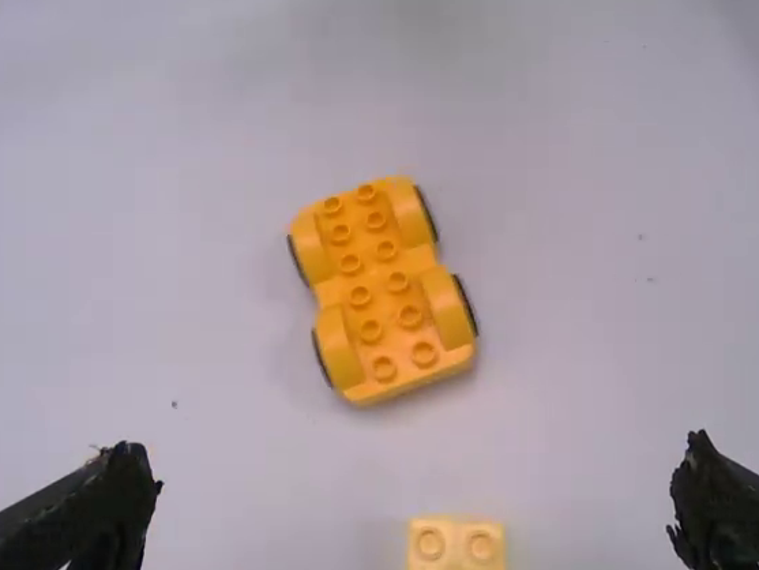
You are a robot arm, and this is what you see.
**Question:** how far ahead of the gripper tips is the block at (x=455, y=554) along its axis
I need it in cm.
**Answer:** 4.2 cm

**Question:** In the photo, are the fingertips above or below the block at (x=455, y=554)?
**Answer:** Above

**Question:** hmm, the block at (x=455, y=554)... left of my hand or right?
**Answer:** Right

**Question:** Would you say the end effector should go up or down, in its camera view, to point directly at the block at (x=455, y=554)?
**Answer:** Down

